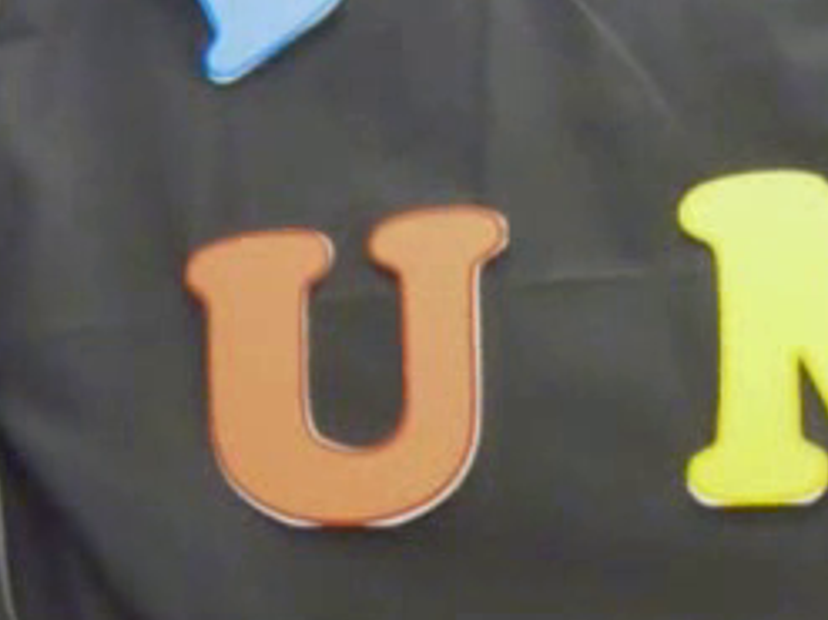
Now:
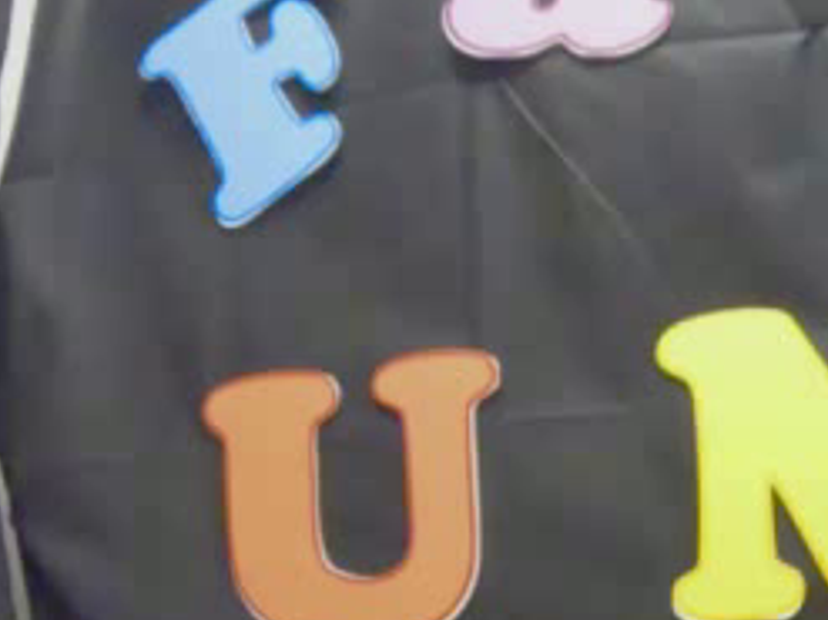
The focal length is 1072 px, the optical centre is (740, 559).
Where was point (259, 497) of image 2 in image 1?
[244, 363]
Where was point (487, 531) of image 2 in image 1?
[489, 399]
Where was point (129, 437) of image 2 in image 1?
[107, 303]
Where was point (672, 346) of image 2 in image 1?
[696, 208]
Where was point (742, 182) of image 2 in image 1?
[779, 43]
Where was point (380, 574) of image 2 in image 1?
[371, 445]
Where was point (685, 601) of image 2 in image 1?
[701, 479]
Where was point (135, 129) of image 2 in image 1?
out of view
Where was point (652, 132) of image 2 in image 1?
out of view
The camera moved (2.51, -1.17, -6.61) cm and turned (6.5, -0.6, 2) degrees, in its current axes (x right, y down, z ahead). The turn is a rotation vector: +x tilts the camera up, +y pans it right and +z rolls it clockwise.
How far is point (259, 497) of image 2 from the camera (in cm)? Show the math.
Match in image 1: (244, 363)
Lens distortion: too large to triangulate
Depth by eye: about 97.8 cm
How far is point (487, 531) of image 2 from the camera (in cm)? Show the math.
Match in image 1: (489, 399)
Lens distortion: too large to triangulate
Depth by eye: about 95.9 cm
